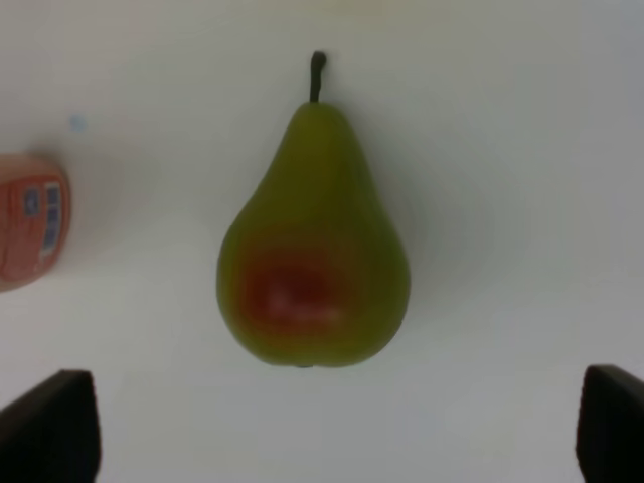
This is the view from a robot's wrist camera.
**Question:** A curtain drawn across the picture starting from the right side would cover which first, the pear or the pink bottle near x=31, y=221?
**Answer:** the pear

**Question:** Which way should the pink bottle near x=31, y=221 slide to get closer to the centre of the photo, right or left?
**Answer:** right

